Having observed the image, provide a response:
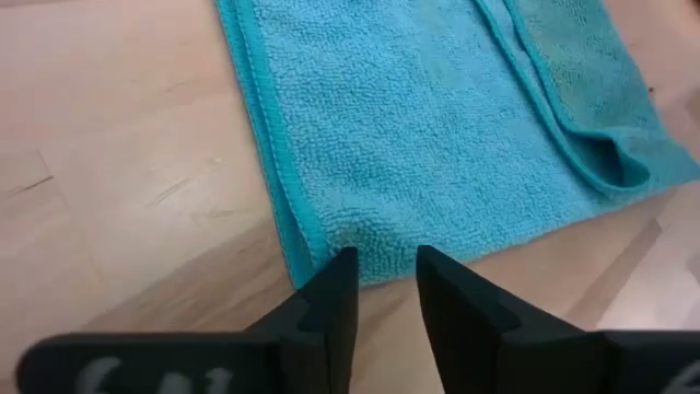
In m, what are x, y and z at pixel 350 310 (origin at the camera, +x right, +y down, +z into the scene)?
(-0.001, 0.024, 0.079)

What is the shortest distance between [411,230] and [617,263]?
11.6 centimetres

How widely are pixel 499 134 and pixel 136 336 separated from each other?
0.512 feet

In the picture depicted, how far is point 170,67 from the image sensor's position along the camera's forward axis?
4.54 inches

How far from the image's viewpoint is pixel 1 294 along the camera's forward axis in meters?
0.084

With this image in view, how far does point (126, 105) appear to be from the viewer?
107 mm

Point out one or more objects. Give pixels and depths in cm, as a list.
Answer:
- blue towel (439,120): 14.7 cm

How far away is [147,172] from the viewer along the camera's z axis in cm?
10.4

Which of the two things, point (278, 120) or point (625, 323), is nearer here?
point (278, 120)

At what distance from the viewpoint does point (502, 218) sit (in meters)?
0.142

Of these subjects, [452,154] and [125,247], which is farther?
[452,154]

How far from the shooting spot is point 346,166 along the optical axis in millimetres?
123

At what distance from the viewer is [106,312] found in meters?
0.091

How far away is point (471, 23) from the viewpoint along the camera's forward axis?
0.567 feet

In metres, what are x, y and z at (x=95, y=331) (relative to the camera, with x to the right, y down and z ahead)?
(-0.065, 0.033, 0.089)

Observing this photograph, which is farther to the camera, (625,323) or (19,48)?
(625,323)

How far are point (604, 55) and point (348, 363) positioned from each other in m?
0.214

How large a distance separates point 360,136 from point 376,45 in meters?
0.044
